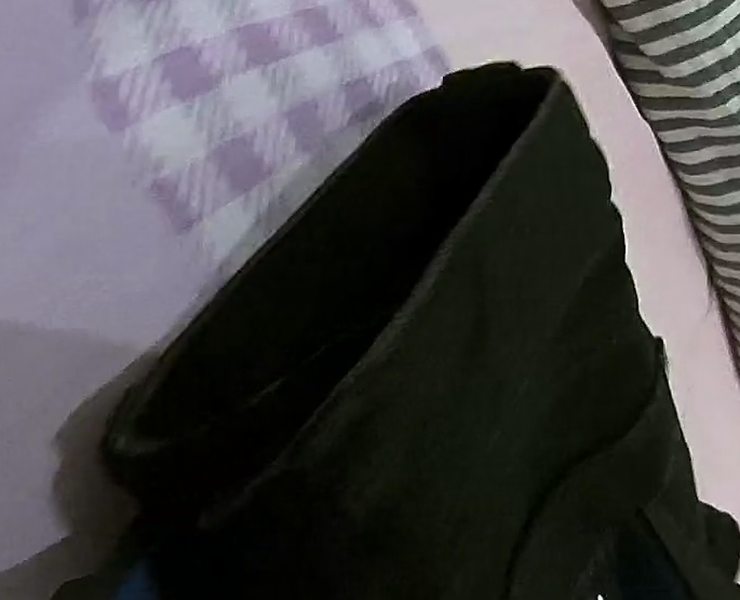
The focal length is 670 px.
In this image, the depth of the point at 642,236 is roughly 0.341 m.
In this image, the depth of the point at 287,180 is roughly 0.155 m.
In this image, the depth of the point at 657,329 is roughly 0.333 m.
